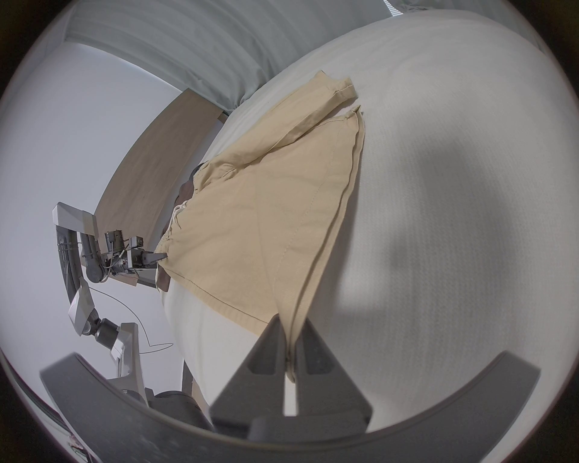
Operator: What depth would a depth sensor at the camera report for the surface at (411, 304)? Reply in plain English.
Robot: The camera depth at the surface at (411, 304) is 0.07 m.
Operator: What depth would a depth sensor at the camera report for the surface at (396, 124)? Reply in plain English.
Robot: The camera depth at the surface at (396, 124) is 0.10 m.
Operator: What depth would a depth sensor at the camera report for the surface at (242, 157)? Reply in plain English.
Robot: The camera depth at the surface at (242, 157) is 0.23 m.
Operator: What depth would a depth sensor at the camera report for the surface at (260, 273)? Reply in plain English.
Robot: The camera depth at the surface at (260, 273) is 0.14 m.
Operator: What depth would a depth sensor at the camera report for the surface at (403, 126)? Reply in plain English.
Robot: The camera depth at the surface at (403, 126) is 0.10 m.
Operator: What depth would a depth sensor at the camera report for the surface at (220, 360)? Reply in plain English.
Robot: The camera depth at the surface at (220, 360) is 0.15 m.
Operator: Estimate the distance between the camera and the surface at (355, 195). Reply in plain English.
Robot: The surface at (355, 195) sits 0.11 m from the camera.
